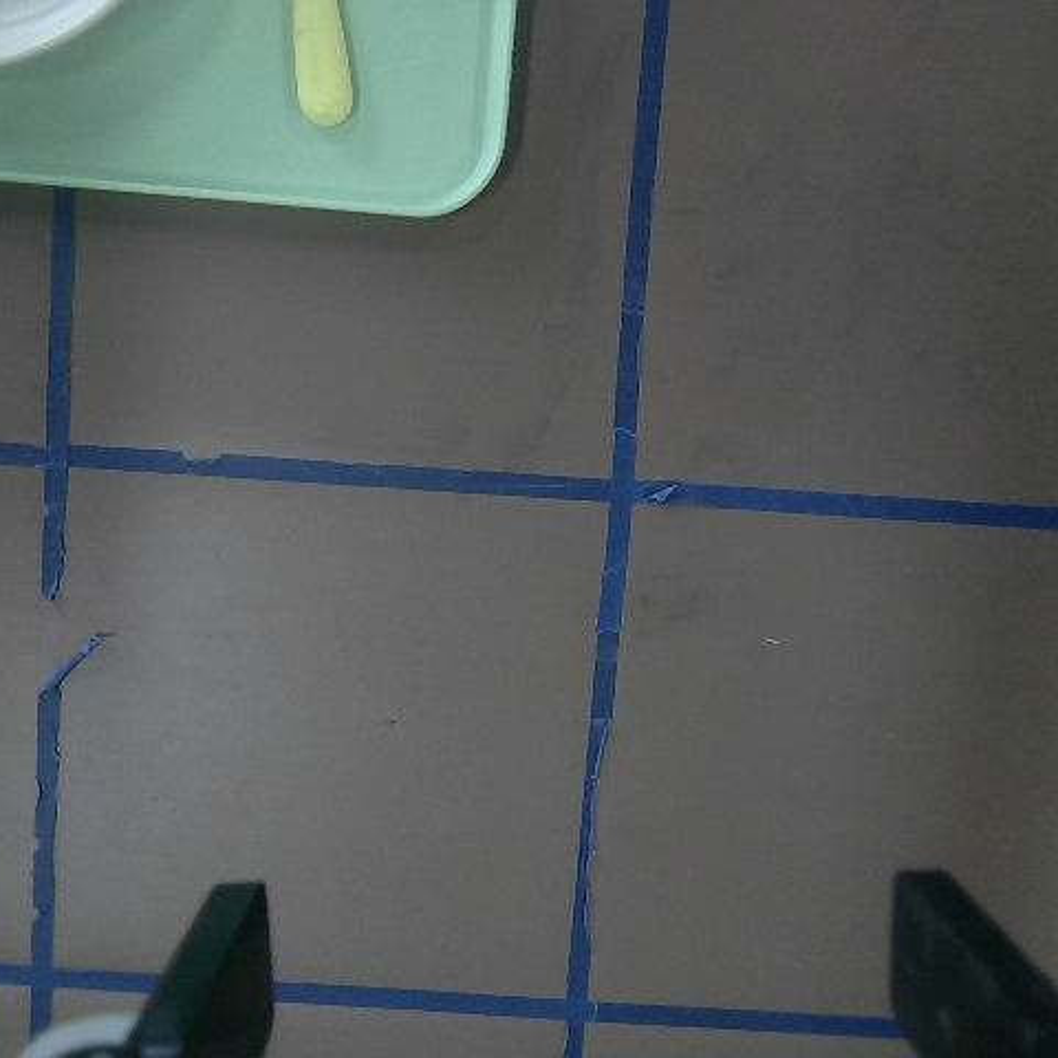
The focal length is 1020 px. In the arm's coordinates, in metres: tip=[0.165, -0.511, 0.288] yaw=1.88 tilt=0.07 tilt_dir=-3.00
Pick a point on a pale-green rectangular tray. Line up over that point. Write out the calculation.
Pale-green rectangular tray: pixel (173, 100)
Spot straight below the gripper: (524, 642)
Offset right in the picture ~ -0.141 m
Offset up in the picture ~ 0.230 m
Picture right, in the arm's axes = (cos(yaw), sin(yaw)) = (cos(1.88), sin(1.88)) = (-0.304, 0.953)
Picture up, in the arm's axes = (-sin(yaw), cos(yaw)) = (-0.953, -0.304)
Move = offset right * picture right + offset up * picture up = -0.141 * (-0.304, 0.953) + 0.230 * (-0.953, -0.304) = (-0.176, -0.204) m
New position = tip + move = (0.165, -0.511) + (-0.176, -0.204) = (-0.011, -0.715) m
Distance to move = sqrt((-0.176)**2 + (-0.204)**2) = 0.269 m
Lined up before moving (within 0.02 m)? 0.269 >= 0.02, so no
